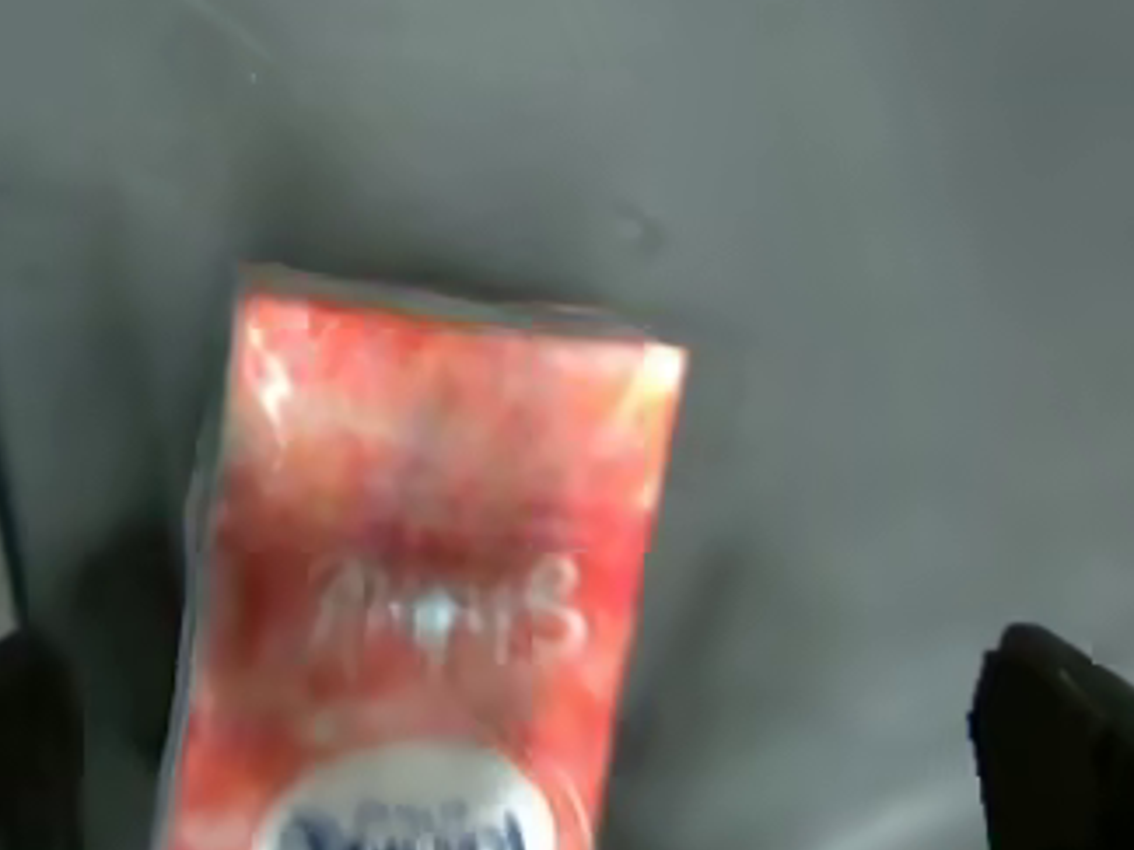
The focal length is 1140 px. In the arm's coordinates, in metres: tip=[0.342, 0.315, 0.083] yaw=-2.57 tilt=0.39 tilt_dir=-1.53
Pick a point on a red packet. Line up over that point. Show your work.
Red packet: at (411, 603)
Where the gripper would land: (483, 592)
Error right in the picture ≈ -0.007 m
Error up in the picture ≈ 0.000 m
Picture right, in the arm's axes = (cos(yaw), sin(yaw)) = (cos(-2.57), sin(-2.57)) = (-0.841, -0.541)
Picture up, in the arm's axes = (-sin(yaw), cos(yaw)) = (0.541, -0.841)
Move = error right * picture right + error up * picture up = -0.007 * (-0.841, -0.541) + 0.000 * (0.541, -0.841) = (0.006, 0.004) m
Goal = tip + move = (0.342, 0.315) + (0.006, 0.004) = (0.348, 0.319) m
Distance to move = sqrt(0.006^2 + 0.004^2) = 0.007 m
Already lined up (within 0.02 m)? 0.007 < 0.02, so yes
